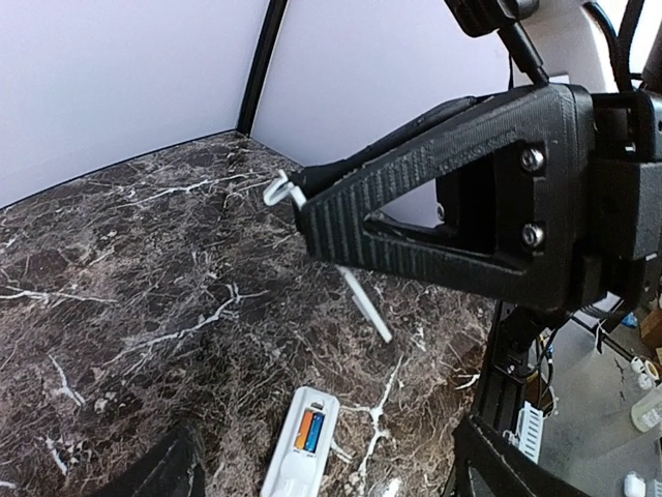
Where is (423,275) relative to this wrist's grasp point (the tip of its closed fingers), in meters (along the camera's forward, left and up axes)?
(0.002, -0.025, 0.047)

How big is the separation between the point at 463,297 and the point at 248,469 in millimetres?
456

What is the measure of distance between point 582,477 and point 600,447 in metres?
0.090

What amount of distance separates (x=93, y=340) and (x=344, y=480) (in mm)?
298

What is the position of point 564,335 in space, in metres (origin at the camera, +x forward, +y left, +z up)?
(0.592, -0.492, -0.174)

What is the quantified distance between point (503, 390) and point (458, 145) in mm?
482

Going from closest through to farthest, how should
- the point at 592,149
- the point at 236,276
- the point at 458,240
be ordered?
the point at 592,149, the point at 458,240, the point at 236,276

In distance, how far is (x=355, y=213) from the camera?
90mm

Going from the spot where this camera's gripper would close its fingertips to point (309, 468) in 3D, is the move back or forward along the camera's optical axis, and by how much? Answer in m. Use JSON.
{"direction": "forward", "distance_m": 0.186}

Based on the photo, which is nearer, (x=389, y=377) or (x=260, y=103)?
(x=389, y=377)

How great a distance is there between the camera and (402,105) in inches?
27.07

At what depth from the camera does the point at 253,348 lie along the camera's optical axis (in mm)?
387

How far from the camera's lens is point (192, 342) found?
1.201 ft

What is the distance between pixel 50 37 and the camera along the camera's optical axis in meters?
0.349

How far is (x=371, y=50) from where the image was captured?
2.195 ft

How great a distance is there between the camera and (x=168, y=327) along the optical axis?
1.211ft

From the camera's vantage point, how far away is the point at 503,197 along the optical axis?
0.309ft

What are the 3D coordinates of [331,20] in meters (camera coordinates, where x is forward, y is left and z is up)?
(0.680, -0.021, 0.513)

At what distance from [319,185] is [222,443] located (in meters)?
0.285

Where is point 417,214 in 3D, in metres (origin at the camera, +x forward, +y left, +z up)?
(0.759, -0.209, 0.078)

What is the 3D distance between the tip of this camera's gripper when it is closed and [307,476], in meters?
0.232

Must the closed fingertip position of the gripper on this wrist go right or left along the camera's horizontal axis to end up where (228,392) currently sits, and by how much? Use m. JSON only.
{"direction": "left", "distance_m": 0.098}

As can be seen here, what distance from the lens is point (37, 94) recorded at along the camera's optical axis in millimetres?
384

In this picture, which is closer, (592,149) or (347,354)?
(592,149)

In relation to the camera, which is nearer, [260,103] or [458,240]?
[458,240]

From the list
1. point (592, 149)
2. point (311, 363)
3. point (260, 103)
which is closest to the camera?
point (592, 149)

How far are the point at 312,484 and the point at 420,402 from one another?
0.181 metres
